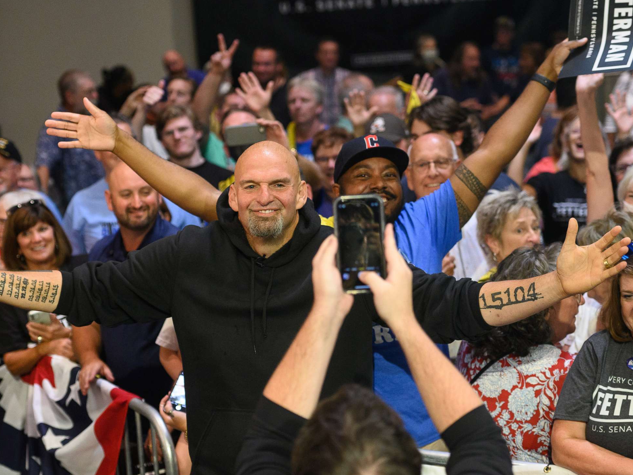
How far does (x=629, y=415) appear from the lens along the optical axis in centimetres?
259

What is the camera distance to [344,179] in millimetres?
3409

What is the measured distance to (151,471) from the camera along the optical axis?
3768 millimetres

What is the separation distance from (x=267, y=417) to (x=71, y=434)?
242cm

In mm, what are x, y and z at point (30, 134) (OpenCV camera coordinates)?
(-3398, -1219, 10235)

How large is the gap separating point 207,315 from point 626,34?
1937 mm

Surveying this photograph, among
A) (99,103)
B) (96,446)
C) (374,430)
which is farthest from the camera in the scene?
(99,103)

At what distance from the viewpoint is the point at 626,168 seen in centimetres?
473

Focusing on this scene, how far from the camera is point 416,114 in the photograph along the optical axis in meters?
4.77

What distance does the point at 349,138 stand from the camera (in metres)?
5.35

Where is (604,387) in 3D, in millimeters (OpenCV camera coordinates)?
(884, 460, 2639)

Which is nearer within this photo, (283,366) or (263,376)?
(283,366)

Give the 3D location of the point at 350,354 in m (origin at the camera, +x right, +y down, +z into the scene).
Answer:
(0.09, 0.33, 2.40)

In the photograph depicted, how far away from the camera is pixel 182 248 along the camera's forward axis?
8.58ft

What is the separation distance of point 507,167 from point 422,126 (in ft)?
5.27

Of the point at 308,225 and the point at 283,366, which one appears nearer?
the point at 283,366

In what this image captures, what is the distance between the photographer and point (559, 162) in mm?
5435

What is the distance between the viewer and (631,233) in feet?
10.9

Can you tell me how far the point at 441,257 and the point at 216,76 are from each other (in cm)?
373

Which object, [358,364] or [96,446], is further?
[96,446]

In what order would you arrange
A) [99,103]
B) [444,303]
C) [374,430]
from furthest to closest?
[99,103] > [444,303] > [374,430]

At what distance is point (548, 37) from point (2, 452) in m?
8.68

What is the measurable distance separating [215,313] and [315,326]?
0.83 meters
